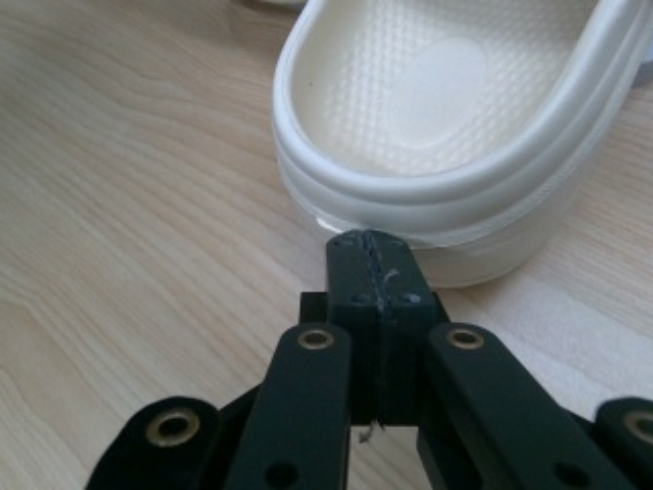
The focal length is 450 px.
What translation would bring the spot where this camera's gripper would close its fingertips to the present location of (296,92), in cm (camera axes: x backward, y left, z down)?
(-1.8, 1.8, -5.1)

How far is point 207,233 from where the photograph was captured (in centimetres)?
17.9

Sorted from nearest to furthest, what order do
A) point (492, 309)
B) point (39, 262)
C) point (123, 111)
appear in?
point (492, 309) < point (39, 262) < point (123, 111)

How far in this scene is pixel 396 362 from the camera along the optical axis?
0.078 metres

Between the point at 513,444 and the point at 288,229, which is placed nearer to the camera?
the point at 513,444

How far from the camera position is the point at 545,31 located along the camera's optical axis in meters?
0.125

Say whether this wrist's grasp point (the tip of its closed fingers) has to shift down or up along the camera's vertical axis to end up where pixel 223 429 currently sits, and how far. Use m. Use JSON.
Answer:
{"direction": "down", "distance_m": 0.017}

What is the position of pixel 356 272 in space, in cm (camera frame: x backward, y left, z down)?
(-8.8, -0.6, 0.5)

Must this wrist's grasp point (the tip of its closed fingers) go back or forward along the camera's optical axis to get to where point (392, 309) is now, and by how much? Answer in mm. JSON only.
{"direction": "back", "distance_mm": 36}

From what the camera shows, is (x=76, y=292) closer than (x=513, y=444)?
No

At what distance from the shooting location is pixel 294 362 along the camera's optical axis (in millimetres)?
67

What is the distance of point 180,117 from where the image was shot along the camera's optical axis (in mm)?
208

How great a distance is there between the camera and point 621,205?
0.464 ft

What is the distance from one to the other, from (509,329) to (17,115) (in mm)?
266

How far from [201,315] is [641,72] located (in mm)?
176

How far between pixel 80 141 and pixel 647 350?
247 mm

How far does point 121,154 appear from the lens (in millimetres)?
209

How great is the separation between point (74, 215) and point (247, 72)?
103mm

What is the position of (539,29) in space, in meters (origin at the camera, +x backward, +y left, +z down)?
(-0.127, -0.061, -0.062)

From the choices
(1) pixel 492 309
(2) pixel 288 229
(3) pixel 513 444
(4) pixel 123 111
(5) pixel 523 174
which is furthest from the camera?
(4) pixel 123 111

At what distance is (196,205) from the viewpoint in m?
0.186

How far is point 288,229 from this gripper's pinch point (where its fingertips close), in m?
0.063

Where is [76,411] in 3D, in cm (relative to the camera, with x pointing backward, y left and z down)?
(-16.4, 9.3, 6.2)

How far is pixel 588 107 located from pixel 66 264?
199 mm

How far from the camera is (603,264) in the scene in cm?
13.6

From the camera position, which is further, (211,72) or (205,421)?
(211,72)

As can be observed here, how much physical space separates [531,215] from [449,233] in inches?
0.77
